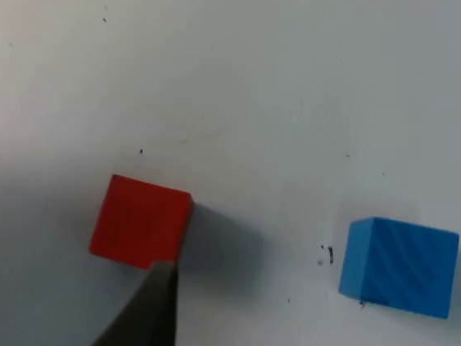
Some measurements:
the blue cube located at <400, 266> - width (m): 0.066
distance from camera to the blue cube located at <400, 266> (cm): 28.3
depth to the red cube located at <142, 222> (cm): 29.4
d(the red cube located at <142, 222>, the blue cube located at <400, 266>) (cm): 14.9
